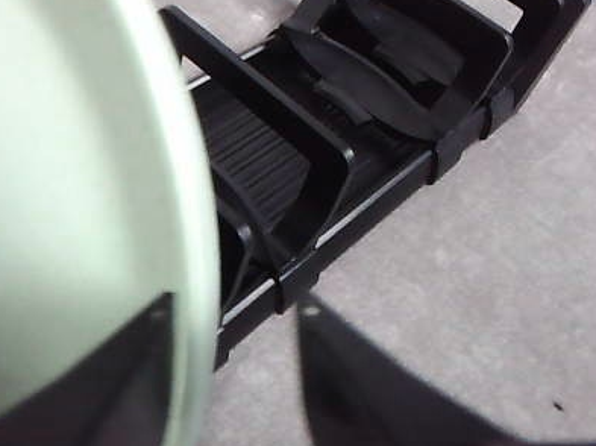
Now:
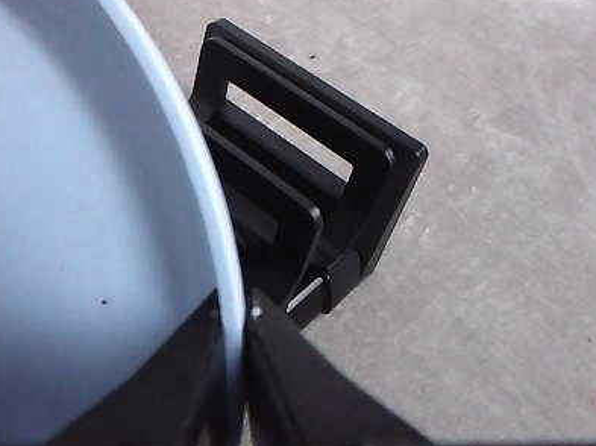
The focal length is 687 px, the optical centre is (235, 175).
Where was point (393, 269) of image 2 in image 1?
[534, 111]
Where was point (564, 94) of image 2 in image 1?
out of view
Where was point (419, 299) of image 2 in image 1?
[557, 135]
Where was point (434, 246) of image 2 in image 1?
[567, 96]
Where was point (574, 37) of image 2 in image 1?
out of view
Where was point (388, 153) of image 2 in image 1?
out of view
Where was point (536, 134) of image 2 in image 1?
out of view
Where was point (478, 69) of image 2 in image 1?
out of view
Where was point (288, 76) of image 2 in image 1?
out of view
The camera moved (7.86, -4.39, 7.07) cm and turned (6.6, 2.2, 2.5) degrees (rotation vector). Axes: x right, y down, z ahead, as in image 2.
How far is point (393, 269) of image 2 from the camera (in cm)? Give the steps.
Same point in image 1: (534, 111)
Lens distortion: small
Corrected for the turn = (534, 111) rotated by (-6.6, -2.2, -2.5) degrees = (500, 179)
Shift in x = 500 − 393 = 107 px
Pixels from centre = 500 − 235 = 265 px
Depth = (focal length × move right − pixels from centre × move ahead) ÷ shift = (687 × 7.86 − 265 × 7.07) ÷ 107 = (5399.82 − 1873.55) ÷ 107 = 3526.27 ÷ 107 = 33.0 cm
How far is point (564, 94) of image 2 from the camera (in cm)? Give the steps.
Same point in image 1: out of view, so can't triangulate
Depth by eye ≈ 47.3 cm
